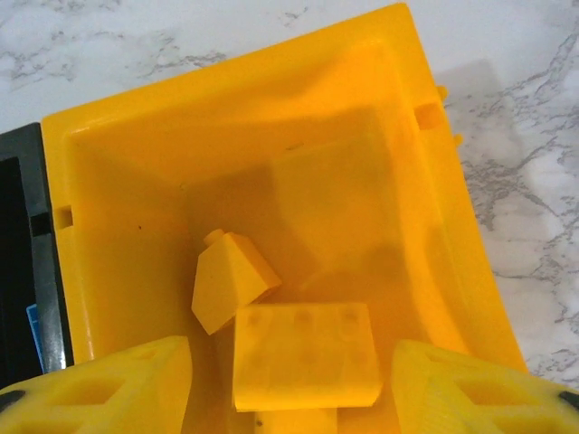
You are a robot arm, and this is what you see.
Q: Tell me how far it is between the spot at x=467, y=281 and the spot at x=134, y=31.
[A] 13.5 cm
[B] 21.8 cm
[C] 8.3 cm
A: [B] 21.8 cm
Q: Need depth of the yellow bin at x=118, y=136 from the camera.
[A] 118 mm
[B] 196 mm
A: [A] 118 mm
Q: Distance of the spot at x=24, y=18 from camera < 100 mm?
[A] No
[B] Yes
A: [A] No
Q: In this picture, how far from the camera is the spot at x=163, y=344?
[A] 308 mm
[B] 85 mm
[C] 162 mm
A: [B] 85 mm
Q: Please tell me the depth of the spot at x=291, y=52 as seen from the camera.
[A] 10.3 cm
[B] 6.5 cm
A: [A] 10.3 cm
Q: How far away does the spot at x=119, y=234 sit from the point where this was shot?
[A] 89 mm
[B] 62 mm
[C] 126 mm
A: [C] 126 mm
